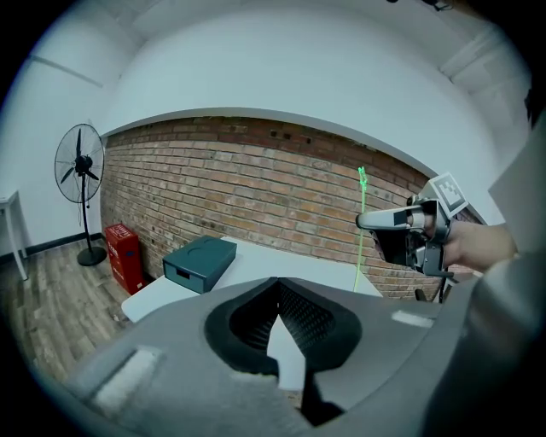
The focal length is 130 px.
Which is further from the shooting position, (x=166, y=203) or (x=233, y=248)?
(x=166, y=203)

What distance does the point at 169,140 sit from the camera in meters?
0.69

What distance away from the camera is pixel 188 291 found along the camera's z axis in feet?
0.94

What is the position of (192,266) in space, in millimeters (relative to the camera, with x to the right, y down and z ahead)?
(-218, 134, 300)

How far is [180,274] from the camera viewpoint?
0.29 metres

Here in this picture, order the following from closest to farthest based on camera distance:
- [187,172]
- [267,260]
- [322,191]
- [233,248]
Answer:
[233,248], [267,260], [322,191], [187,172]

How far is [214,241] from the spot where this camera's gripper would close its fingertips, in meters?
0.45

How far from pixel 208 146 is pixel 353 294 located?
89.0 centimetres

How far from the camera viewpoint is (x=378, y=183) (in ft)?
1.99

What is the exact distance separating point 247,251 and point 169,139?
96.1cm

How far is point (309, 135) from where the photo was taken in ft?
2.01

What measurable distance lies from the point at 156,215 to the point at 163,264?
0.78m

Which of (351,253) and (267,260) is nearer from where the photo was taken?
(267,260)

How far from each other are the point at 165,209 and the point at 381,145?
137.6cm

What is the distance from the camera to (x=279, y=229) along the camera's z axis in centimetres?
69.6

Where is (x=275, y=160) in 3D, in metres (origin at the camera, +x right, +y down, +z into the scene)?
(0.012, -0.298, 0.651)

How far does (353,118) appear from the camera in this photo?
451 mm

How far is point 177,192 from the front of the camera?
0.73m

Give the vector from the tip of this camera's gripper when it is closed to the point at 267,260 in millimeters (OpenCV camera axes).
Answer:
(-37, 148, 462)

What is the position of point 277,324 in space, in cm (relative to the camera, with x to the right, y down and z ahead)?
(1.0, 26.1, 25.7)

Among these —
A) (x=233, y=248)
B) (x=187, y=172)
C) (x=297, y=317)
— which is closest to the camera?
(x=297, y=317)

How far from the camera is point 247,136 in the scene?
25.44 inches

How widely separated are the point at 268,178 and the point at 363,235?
0.63m

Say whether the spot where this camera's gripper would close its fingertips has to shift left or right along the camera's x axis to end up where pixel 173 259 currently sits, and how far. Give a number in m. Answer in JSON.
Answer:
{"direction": "left", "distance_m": 0.290}

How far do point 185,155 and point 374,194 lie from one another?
1182mm

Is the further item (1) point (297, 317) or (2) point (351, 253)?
(2) point (351, 253)

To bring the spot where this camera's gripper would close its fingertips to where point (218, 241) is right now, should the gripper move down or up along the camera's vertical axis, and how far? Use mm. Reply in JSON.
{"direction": "down", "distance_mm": 45}
